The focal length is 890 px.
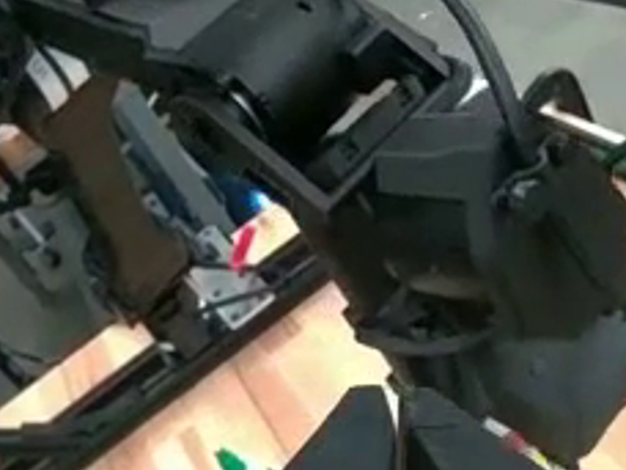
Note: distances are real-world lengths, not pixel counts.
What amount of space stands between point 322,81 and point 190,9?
6.4 cm

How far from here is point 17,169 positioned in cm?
168.2

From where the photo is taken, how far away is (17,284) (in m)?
2.354

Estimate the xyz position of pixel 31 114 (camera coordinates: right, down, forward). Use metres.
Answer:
(-0.161, -0.069, 0.518)

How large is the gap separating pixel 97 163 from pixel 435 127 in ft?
1.174

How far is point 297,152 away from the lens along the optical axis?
0.326m

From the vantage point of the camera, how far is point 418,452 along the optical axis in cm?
9.1

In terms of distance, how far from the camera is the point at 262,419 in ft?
2.407

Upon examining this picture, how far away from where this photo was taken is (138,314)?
779 millimetres

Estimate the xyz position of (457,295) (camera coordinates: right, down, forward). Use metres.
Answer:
(0.050, 0.021, 0.308)

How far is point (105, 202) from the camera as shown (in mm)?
649

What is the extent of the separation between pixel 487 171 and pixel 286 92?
8.3cm

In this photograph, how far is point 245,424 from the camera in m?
0.740

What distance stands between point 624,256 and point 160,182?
1.439m

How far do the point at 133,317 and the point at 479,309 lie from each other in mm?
509

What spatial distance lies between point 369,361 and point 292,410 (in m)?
0.075

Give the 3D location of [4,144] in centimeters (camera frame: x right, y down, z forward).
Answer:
(-57.8, -16.8, 168.6)

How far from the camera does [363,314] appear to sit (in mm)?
364
